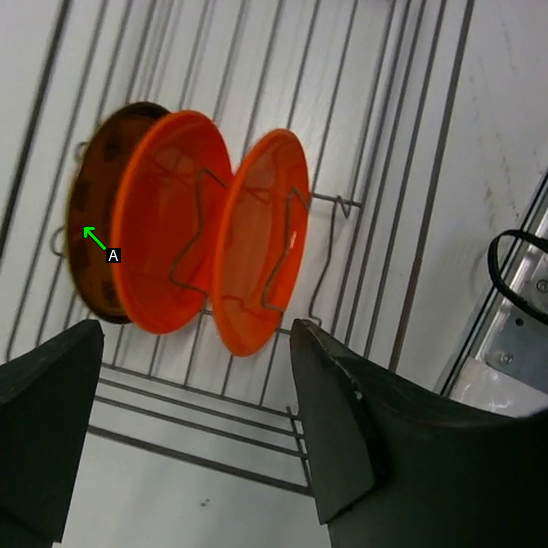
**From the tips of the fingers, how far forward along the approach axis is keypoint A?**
11.4 centimeters.

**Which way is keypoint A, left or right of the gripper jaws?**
Left.

